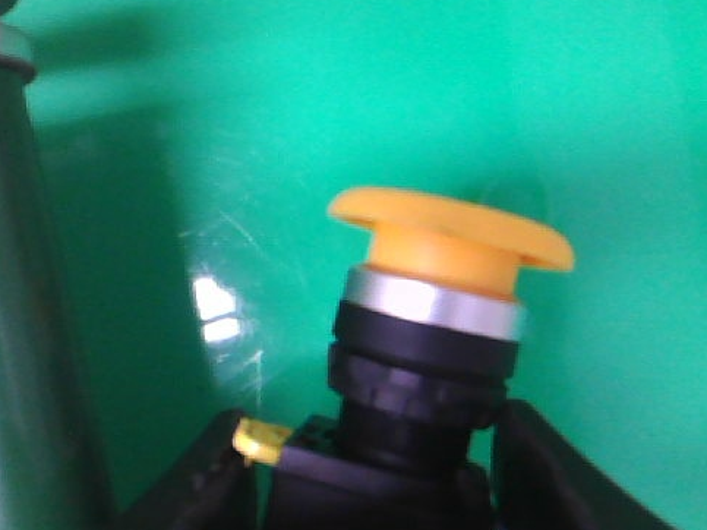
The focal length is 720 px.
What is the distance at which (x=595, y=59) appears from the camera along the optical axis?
0.176m

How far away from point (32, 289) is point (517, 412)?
7.4 cm

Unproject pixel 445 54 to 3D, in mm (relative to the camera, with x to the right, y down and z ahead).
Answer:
(22, -50, 173)

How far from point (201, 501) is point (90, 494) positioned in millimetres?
32

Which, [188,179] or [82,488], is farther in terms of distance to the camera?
[188,179]

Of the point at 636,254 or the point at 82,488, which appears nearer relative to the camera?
the point at 82,488

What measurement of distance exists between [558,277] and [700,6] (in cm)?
7.5

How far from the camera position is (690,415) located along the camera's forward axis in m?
0.174

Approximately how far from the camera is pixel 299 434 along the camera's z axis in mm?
107

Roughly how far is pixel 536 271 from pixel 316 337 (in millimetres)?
55

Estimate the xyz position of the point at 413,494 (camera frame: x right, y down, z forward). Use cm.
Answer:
(0.8, 3.1, 9.8)

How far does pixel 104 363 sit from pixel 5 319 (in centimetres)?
6.5

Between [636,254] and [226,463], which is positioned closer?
[226,463]

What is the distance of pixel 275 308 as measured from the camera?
0.552ft

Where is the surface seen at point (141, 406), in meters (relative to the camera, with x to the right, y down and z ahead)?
(-0.048, 0.032, 0.165)

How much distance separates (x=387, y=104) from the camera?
0.563 feet

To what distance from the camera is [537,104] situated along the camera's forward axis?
17.5 centimetres

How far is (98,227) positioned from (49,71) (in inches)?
1.46

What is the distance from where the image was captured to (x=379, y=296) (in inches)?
4.12

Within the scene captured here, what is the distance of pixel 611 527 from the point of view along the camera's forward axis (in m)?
0.077

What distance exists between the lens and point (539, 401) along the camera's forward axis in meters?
0.172
